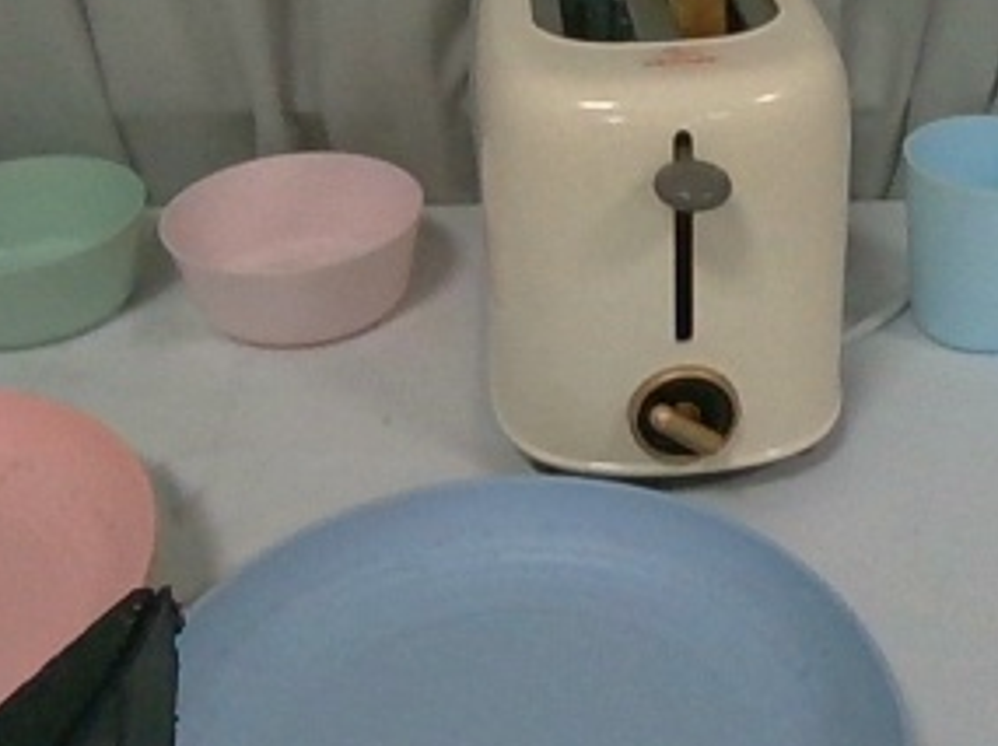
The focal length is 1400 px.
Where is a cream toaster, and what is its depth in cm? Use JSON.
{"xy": [667, 176], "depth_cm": 43.8}
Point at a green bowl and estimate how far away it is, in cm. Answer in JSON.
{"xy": [5, 229], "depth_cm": 66.8}
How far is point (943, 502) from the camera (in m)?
0.515
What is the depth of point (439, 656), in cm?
44.2
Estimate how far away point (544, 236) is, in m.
0.472
